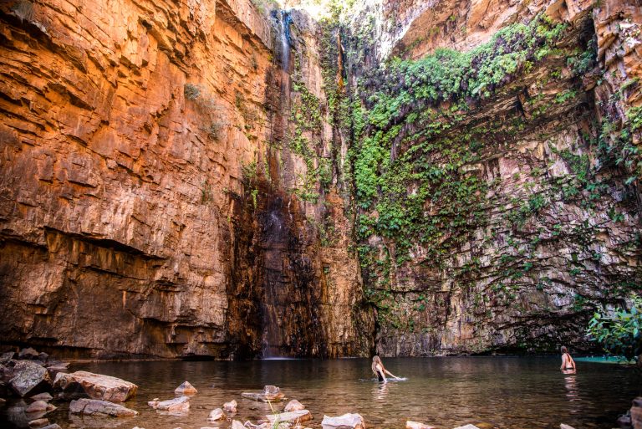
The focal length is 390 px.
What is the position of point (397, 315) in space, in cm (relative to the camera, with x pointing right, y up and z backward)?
(446, -590, -2253)

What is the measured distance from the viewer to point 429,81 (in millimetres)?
22172

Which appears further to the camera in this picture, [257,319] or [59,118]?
[257,319]

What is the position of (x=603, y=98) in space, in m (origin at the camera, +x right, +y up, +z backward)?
(12.39, 5.09, -16.92)

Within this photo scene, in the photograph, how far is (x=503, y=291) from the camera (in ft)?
67.9

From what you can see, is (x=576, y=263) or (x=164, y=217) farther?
(x=576, y=263)

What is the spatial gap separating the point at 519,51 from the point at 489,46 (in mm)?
1917

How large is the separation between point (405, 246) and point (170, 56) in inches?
630

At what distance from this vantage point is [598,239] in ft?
60.2

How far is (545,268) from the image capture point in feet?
65.0

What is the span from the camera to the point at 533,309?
1972 centimetres

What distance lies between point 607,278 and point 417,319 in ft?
30.8

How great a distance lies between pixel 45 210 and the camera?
11883 mm

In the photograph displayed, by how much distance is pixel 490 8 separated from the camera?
68.6ft

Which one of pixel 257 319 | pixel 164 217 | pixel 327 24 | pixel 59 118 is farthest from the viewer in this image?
pixel 327 24

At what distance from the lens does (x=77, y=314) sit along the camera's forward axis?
40.5 ft

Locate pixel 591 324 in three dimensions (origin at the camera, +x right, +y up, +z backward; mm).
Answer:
(5230, -2118, -7473)

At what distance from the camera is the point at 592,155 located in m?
18.8

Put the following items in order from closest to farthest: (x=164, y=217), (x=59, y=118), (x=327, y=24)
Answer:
(x=59, y=118)
(x=164, y=217)
(x=327, y=24)

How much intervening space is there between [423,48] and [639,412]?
23.7 m

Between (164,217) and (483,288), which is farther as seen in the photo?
(483,288)

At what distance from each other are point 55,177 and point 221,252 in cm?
715

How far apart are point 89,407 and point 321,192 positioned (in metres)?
18.8
